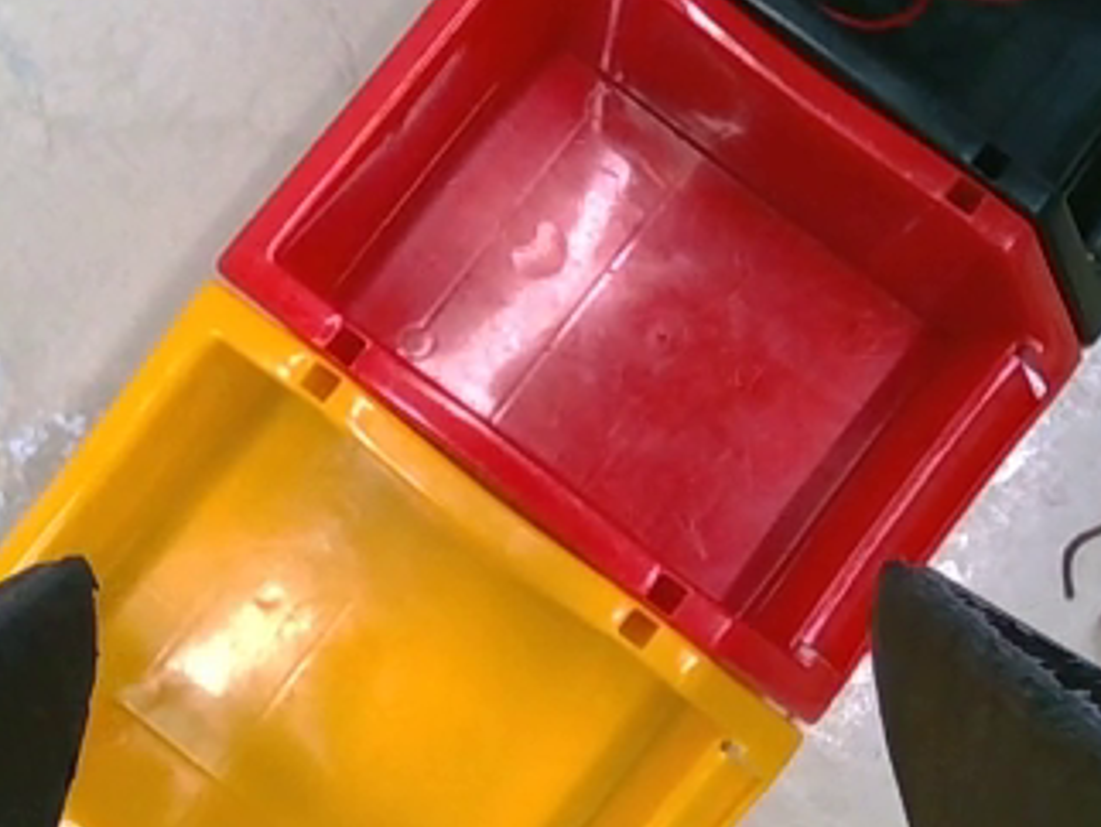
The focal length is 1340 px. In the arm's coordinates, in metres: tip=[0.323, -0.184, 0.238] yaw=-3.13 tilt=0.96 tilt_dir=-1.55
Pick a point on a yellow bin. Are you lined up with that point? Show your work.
Yellow bin: at (405, 780)
Where the gripper would land if it went straight down: (521, 558)
Offset right in the picture ≈ -0.034 m
Offset up in the picture ≈ -0.062 m
Picture right, in the arm's axes = (cos(yaw), sin(yaw)) = (cos(-3.13), sin(-3.13)) = (-1.000, -0.012)
Picture up, in the arm's axes = (-sin(yaw), cos(yaw)) = (0.012, -1.000)
Move = offset right * picture right + offset up * picture up = -0.034 * (-1.000, -0.012) + (-0.062) * (0.012, -1.000) = (0.033, 0.062) m
New position = tip + move = (0.323, -0.184) + (0.033, 0.062) = (0.356, -0.122) m
Length of the move = sqrt(0.033^2 + 0.062^2) = 0.070 m
Lined up (within 0.02 m)? 0.070 >= 0.02, so no
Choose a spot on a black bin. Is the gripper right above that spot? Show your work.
Black bin: at (1095, 97)
Where the gripper would land if it went straight down: (521, 558)
Offset right in the picture ≈ 0.164 m
Offset up in the picture ≈ 0.129 m
Picture right, in the arm's axes = (cos(yaw), sin(yaw)) = (cos(-3.13), sin(-3.13)) = (-1.000, -0.012)
Picture up, in the arm's axes = (-sin(yaw), cos(yaw)) = (0.012, -1.000)
Move = offset right * picture right + offset up * picture up = 0.164 * (-1.000, -0.012) + 0.129 * (0.012, -1.000) = (-0.162, -0.131) m
New position = tip + move = (0.323, -0.184) + (-0.162, -0.131) = (0.161, -0.315) m
Length of the move = sqrt((-0.162)^2 + (-0.131)^2) = 0.208 m
Lined up (within 0.02 m)? 0.208 >= 0.02, so no
